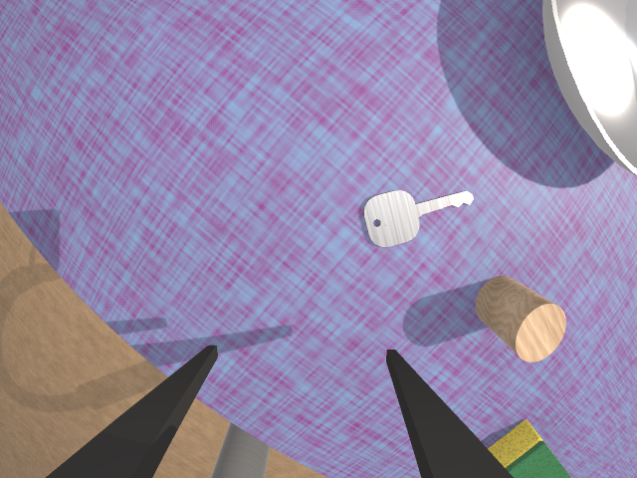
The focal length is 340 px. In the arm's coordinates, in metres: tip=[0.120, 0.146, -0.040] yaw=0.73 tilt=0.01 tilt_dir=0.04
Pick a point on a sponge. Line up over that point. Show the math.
Sponge: at (527, 454)
Going straight down, the gripper lands at: (305, 311)
Offset right in the image ≈ 0.153 m
Offset up in the image ≈ -0.107 m
Image right, in the arm's axes = (cos(yaw), sin(yaw)) = (cos(0.73), sin(0.73)) = (0.745, 0.667)
Image up, in the arm's axes = (-sin(yaw), cos(yaw)) = (-0.667, 0.745)
Move = offset right × image right + offset up × image up = 0.153 × (0.745, 0.667) + (-0.107) × (-0.667, 0.745) = (0.185, 0.022) m
Target = tip + move = (0.120, 0.146) + (0.185, 0.022) = (0.305, 0.168) m
Length of the move = √(0.185² + 0.022²) = 0.186 m
Lined up before moving (within 0.02 m)? 0.186 ≥ 0.02, so no
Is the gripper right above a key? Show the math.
Key: at (403, 214)
Going straight down, the gripper lands at: (305, 311)
Offset right in the image ≈ 0.051 m
Offset up in the image ≈ 0.054 m
Image right, in the arm's axes = (cos(yaw), sin(yaw)) = (cos(0.73), sin(0.73)) = (0.745, 0.667)
Image up, in the arm's axes = (-sin(yaw), cos(yaw)) = (-0.667, 0.745)
Move = offset right × image right + offset up × image up = 0.051 × (0.745, 0.667) + 0.054 × (-0.667, 0.745) = (0.002, 0.074) m
Target = tip + move = (0.120, 0.146) + (0.002, 0.074) = (0.122, 0.220) m
Length of the move = √(0.002² + 0.074²) = 0.074 m
Lined up (within 0.02 m)? 0.074 ≥ 0.02, so no
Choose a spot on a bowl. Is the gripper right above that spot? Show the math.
Bowl: at (629, 81)
Going straight down, the gripper lands at: (305, 311)
Offset right in the image ≈ 0.228 m
Offset up in the image ≈ 0.158 m
Image right, in the arm's axes = (cos(yaw), sin(yaw)) = (cos(0.73), sin(0.73)) = (0.745, 0.667)
Image up, in the arm's axes = (-sin(yaw), cos(yaw)) = (-0.667, 0.745)
Move = offset right × image right + offset up × image up = 0.228 × (0.745, 0.667) + 0.158 × (-0.667, 0.745) = (0.064, 0.270) m
Target = tip + move = (0.120, 0.146) + (0.064, 0.270) = (0.184, 0.416) m
Length of the move = √(0.064² + 0.270²) = 0.277 m
Lined up (within 0.02 m)? 0.277 ≥ 0.02, so no
